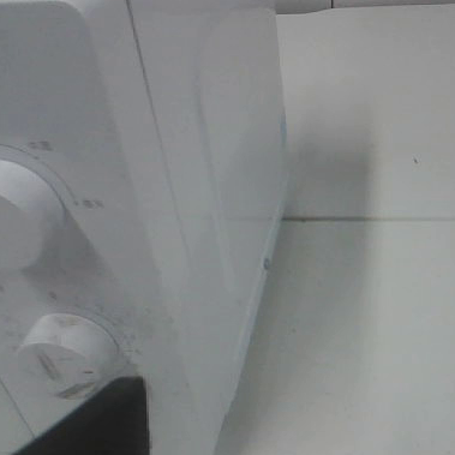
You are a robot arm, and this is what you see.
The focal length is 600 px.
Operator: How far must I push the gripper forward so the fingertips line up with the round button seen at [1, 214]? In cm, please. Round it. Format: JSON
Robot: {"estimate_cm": 9}
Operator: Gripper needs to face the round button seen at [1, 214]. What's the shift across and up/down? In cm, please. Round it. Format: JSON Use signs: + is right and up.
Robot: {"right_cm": -10, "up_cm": 2}
